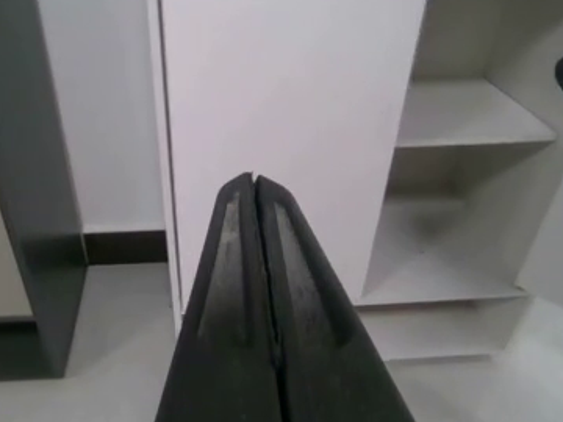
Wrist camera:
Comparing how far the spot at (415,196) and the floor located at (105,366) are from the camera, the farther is the spot at (415,196).
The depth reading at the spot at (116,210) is 0.998 m.
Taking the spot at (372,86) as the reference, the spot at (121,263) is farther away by 0.440 m.
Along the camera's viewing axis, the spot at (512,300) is 0.909 m out.
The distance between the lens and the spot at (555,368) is 0.959 m.
